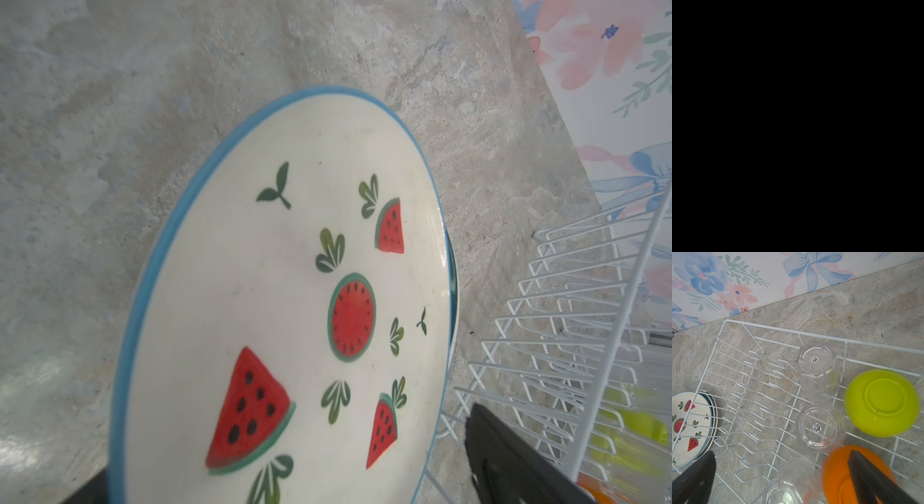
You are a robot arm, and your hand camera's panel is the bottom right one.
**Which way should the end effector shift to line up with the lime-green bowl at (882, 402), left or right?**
right

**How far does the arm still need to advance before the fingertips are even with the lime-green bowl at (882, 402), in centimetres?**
roughly 10.6 centimetres

